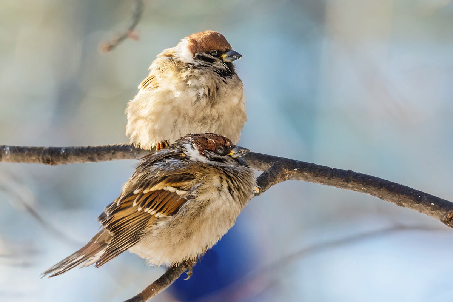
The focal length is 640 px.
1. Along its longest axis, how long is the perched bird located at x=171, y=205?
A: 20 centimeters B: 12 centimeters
B
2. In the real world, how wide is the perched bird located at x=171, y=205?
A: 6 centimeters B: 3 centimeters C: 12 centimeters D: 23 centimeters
A
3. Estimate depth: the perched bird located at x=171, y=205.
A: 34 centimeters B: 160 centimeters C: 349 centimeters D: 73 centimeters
A
